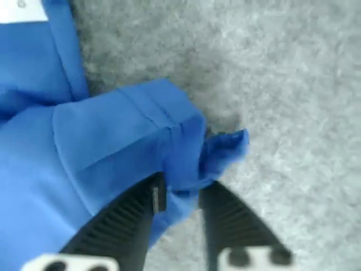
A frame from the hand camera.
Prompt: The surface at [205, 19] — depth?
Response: 108 mm.

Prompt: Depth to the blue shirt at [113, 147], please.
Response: 109 mm.

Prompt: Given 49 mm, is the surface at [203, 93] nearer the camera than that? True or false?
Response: False.

